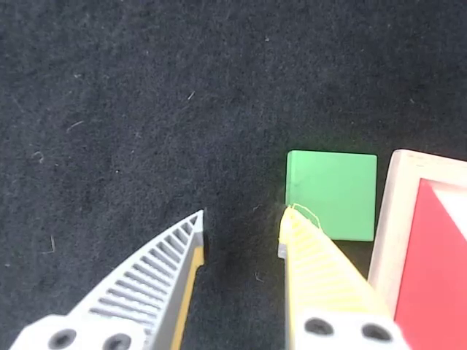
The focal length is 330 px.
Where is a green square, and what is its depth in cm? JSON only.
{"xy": [333, 193], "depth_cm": 13.1}
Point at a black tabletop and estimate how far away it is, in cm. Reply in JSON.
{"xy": [110, 88], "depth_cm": 13.8}
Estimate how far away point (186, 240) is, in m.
0.11
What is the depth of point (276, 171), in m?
0.14
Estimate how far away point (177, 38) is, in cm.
13.9
